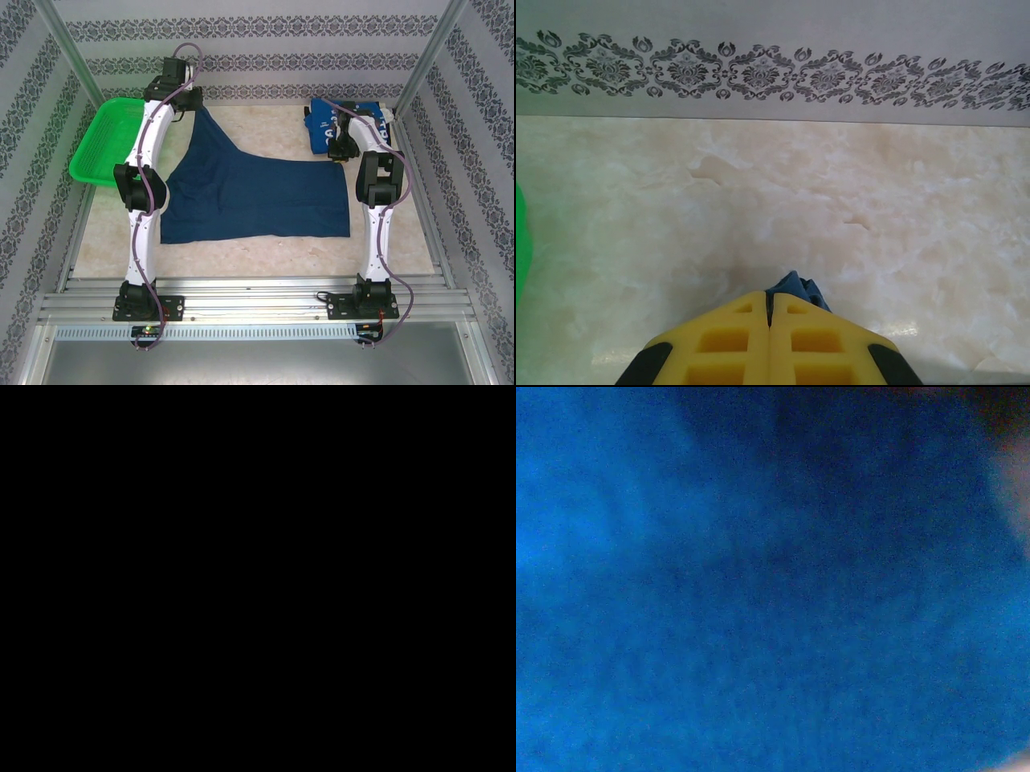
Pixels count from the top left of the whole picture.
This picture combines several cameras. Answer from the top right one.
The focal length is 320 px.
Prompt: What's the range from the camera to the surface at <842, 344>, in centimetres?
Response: about 6.6 centimetres

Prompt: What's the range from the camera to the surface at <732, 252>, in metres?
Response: about 0.290 metres

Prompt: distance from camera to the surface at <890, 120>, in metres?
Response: about 0.356 metres

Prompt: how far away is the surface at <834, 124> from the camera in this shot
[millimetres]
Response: about 348 millimetres

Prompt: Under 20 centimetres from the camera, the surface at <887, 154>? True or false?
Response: false

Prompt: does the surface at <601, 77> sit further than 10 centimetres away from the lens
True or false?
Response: true

